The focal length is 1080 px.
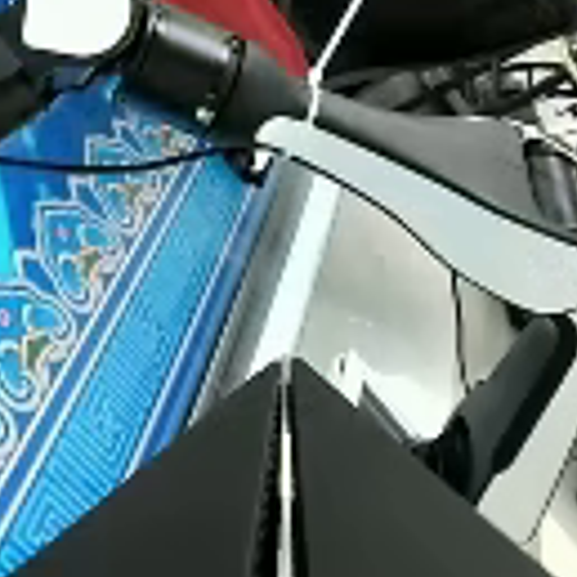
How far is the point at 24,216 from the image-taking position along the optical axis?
736 mm

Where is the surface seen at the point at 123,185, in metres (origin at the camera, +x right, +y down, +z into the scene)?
(-0.131, -0.082, 0.847)

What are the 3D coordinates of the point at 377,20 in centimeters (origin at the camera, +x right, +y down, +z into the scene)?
(14.8, -44.5, 176.1)

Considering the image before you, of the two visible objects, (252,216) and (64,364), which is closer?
(64,364)

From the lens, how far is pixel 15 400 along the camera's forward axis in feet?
2.16

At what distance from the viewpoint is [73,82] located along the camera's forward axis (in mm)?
472

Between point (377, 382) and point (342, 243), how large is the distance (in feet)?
0.59

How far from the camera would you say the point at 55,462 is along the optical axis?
0.67 metres

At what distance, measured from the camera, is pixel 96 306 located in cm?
75.9

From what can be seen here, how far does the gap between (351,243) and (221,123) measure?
0.64m

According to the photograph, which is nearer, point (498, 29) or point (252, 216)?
point (252, 216)

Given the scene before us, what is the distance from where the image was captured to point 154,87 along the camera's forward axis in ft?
1.62

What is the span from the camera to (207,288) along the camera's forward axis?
0.89 m

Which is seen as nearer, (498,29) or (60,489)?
(60,489)

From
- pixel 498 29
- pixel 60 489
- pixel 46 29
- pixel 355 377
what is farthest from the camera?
pixel 498 29

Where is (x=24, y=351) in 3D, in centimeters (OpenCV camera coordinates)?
(-16.7, 4.0, 68.3)

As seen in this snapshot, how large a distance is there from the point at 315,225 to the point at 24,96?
63.5 cm

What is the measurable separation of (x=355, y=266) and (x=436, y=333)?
164 mm

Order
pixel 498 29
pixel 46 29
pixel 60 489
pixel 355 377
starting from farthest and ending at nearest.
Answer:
1. pixel 498 29
2. pixel 355 377
3. pixel 60 489
4. pixel 46 29

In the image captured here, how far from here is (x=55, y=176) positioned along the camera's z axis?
2.565ft

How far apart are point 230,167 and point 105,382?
1.091ft

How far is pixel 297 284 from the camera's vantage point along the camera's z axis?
3.257 feet

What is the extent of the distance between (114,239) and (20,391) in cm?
18.0
